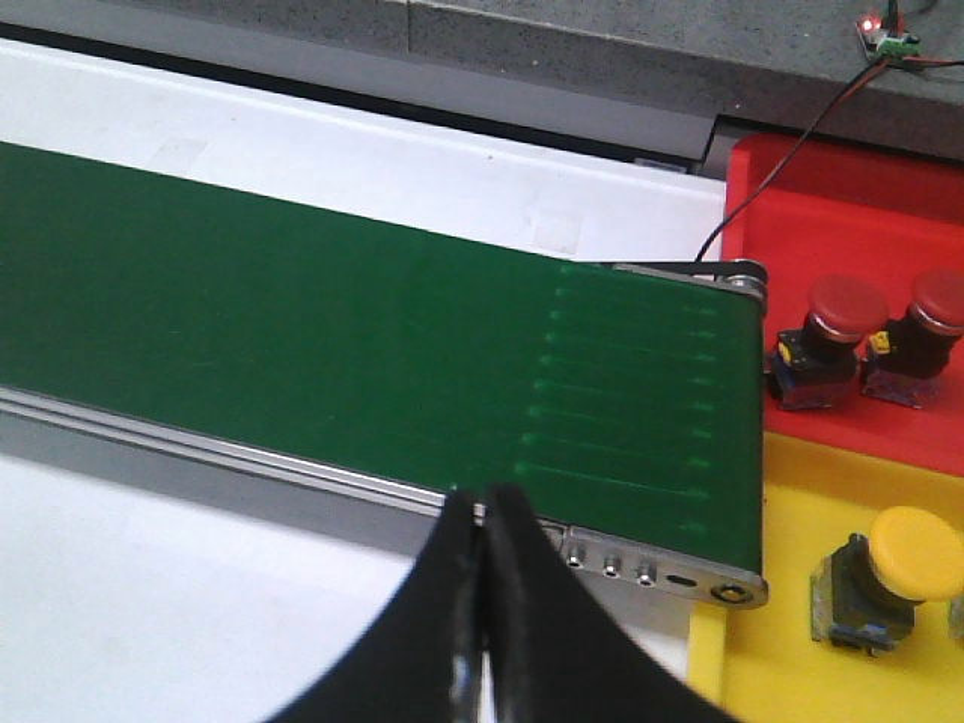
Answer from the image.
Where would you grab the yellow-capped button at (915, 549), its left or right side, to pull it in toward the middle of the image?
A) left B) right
A)
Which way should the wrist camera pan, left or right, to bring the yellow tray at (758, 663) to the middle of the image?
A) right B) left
A)
